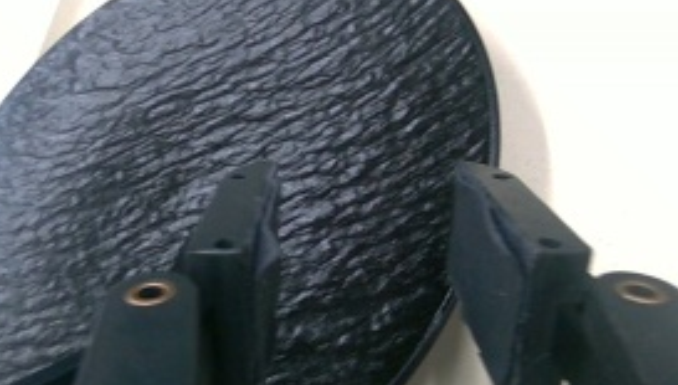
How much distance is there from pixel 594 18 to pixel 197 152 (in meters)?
0.13

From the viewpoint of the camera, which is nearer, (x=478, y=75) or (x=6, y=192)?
(x=478, y=75)

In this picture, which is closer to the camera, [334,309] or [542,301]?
[542,301]

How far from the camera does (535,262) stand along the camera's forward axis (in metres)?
0.08

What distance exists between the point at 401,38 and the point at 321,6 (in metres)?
0.04

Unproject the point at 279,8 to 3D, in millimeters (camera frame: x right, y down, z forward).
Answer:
(-21, -66, 197)

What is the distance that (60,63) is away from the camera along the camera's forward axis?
8.88 inches

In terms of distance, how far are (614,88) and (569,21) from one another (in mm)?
30

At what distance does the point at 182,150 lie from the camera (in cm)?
18.5

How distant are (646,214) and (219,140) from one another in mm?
127

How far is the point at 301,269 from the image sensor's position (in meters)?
0.14

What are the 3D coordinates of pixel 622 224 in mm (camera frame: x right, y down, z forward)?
(70, 8, 134)

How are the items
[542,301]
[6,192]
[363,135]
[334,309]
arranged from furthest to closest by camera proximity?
[6,192] → [363,135] → [334,309] → [542,301]

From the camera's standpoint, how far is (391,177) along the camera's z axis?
14.6 cm

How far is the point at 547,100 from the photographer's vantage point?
159 mm

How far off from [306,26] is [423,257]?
0.329ft

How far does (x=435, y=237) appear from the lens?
4.91 inches

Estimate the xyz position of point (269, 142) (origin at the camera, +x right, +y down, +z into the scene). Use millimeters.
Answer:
(-22, -15, 170)

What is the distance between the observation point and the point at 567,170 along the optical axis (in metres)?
0.15

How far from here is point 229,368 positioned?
0.269 ft

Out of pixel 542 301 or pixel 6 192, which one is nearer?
pixel 542 301

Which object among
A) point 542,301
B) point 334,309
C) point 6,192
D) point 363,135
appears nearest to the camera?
point 542,301

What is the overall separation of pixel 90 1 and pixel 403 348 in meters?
0.25
